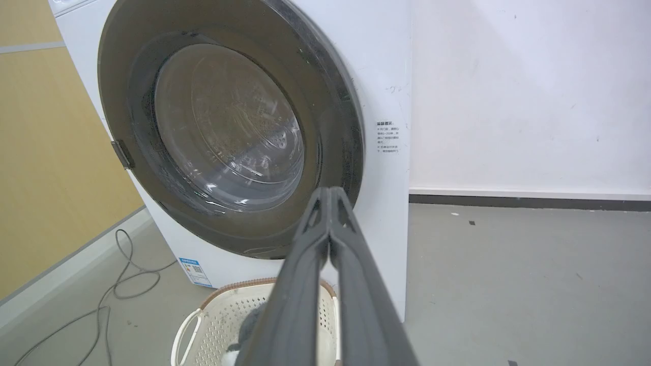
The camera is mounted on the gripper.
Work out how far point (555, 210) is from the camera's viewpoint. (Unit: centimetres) 84.0
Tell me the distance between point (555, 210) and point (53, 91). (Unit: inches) 71.4
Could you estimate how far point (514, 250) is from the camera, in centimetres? 72.7
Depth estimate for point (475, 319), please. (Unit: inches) 22.6
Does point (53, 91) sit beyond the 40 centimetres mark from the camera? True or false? true
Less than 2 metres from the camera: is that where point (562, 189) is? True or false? true
